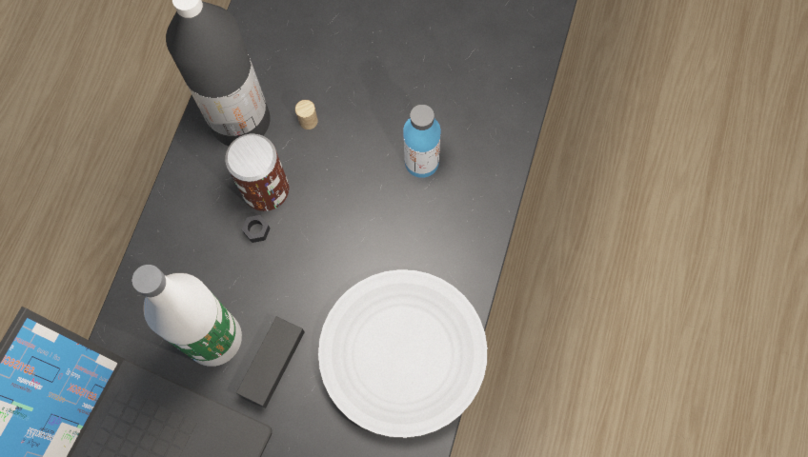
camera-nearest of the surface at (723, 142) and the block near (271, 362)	The block near (271, 362).
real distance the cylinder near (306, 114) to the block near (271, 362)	347 mm.
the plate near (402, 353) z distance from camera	1155 mm.
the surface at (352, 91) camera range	1282 mm.
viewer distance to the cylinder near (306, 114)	1225 mm.
